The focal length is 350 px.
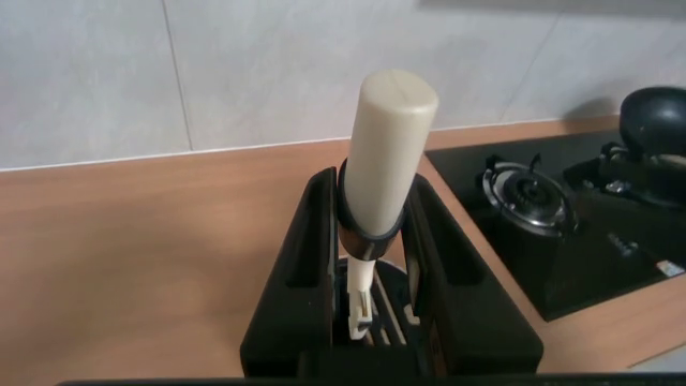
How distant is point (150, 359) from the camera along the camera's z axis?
0.411m

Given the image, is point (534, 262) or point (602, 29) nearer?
point (534, 262)

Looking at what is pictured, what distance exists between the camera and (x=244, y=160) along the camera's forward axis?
64.9 cm

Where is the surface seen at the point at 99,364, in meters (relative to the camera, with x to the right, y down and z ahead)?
(-0.284, 0.193, 0.398)

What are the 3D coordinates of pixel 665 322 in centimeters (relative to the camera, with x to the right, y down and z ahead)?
(52.6, 20.5, 56.6)

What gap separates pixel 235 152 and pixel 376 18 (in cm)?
34.9

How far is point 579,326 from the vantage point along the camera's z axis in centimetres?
53.4

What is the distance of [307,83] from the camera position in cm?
64.7

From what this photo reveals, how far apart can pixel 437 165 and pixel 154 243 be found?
552 millimetres

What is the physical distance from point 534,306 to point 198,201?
1.833 feet

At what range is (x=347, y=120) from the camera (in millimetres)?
736

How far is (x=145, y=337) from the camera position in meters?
0.425

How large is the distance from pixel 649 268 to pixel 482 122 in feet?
1.492

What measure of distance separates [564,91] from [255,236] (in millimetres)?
849

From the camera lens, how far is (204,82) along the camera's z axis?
0.581 meters

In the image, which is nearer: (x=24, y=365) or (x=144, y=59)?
(x=24, y=365)

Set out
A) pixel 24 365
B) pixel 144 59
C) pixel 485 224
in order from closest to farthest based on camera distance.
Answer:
pixel 24 365
pixel 144 59
pixel 485 224

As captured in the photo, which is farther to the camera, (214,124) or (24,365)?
(214,124)

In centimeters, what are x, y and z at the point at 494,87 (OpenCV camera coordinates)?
(34.8, -25.4, 80.4)

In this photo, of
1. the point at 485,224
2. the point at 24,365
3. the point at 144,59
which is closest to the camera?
the point at 24,365

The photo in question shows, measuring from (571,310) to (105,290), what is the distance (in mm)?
683

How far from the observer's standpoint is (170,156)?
621 mm

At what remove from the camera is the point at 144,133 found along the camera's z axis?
0.613 m
